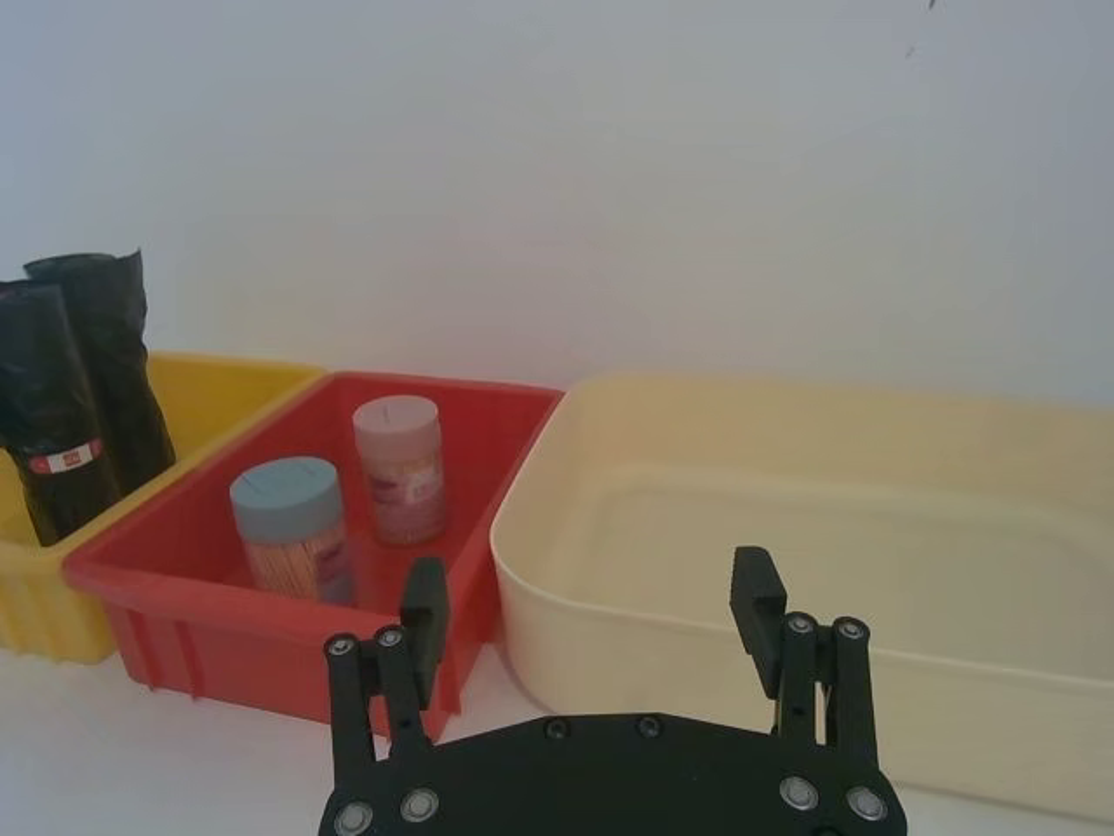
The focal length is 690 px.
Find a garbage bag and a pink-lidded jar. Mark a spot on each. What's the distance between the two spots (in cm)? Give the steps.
Garbage bag: pixel (101, 286), depth ~ 37.2 cm
Pink-lidded jar: pixel (395, 427), depth ~ 38.5 cm
Gap in the image plane ~ 17.8 cm
Depth gap = 38.5 - 37.2 = 1.3 cm
Straight-line distance = sqrt(gap in the image plane**2 + depth gap**2) = sqrt(17.8**2 + 1.3**2) = 17.8 cm
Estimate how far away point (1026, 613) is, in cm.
36.1
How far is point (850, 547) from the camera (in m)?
0.412
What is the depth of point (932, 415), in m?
0.433
